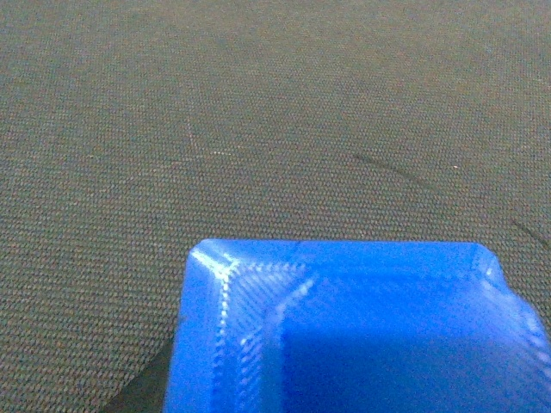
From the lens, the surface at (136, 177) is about 15 centimetres away.
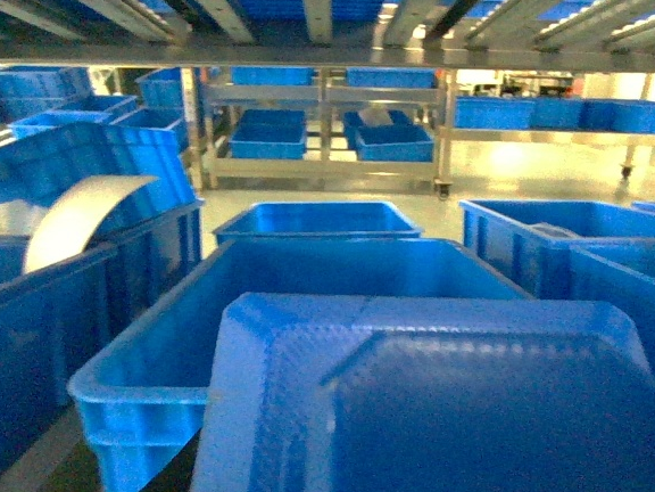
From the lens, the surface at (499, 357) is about 9 centimetres away.
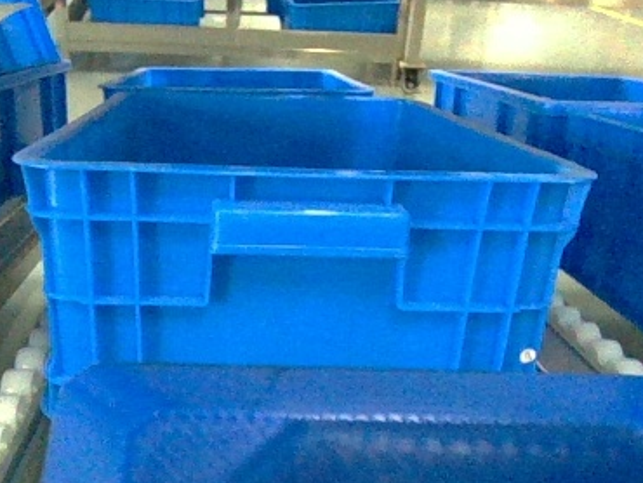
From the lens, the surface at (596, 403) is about 8 centimetres away.
